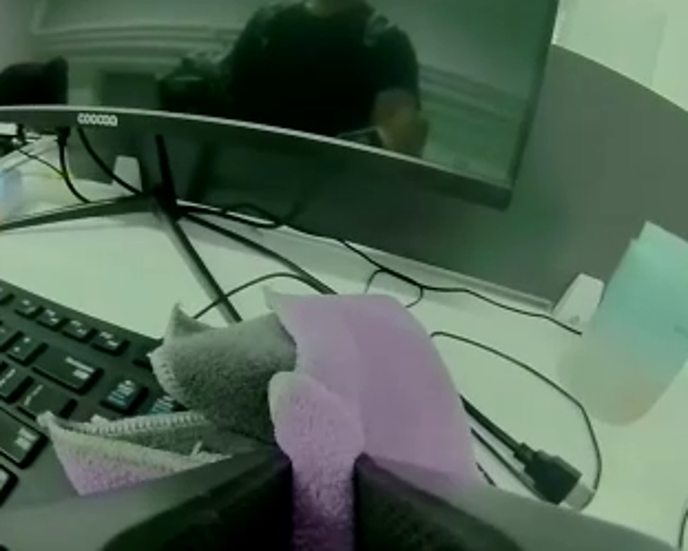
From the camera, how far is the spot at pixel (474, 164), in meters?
0.207 meters
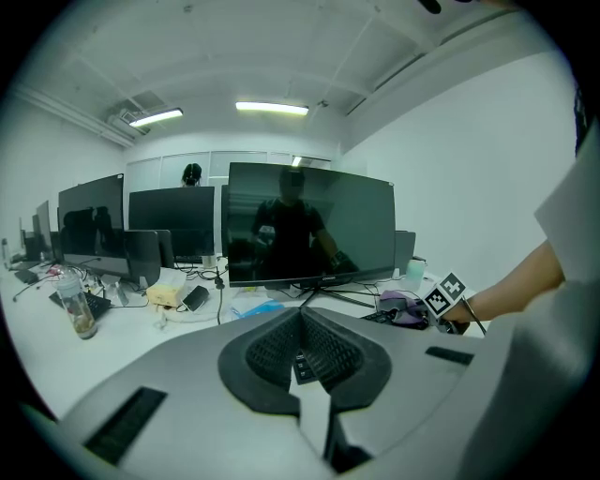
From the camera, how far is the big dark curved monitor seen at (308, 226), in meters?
0.434 meters
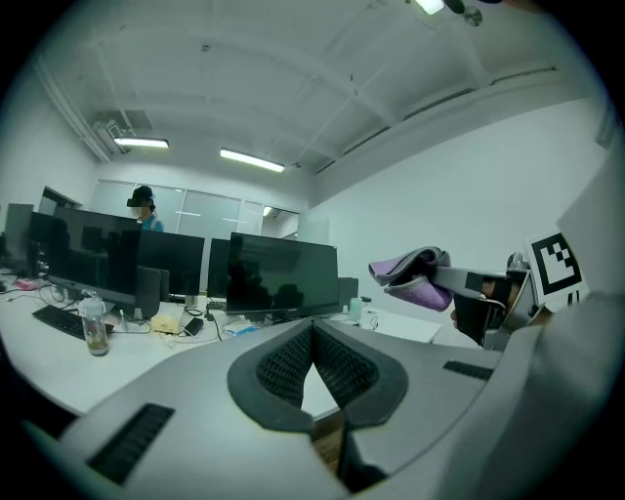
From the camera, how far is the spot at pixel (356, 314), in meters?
0.911 meters
